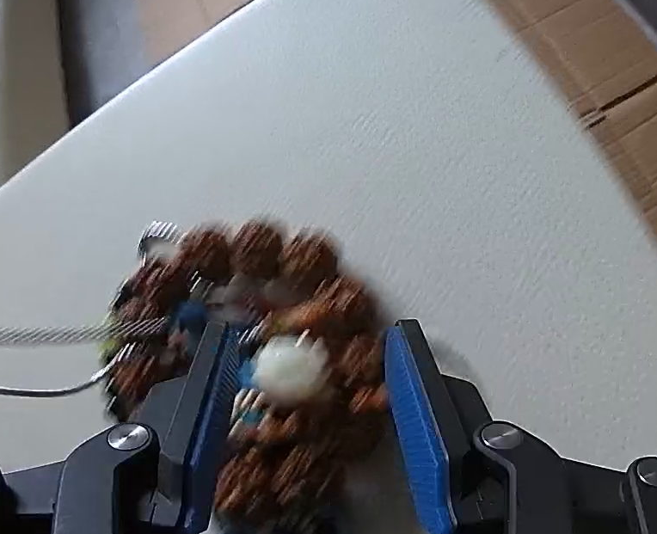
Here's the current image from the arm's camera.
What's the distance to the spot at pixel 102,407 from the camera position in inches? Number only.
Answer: 7.4
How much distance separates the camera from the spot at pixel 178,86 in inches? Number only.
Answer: 8.2
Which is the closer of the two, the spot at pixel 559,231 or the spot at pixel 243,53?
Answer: spot at pixel 559,231
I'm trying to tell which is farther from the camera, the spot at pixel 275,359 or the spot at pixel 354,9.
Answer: spot at pixel 354,9
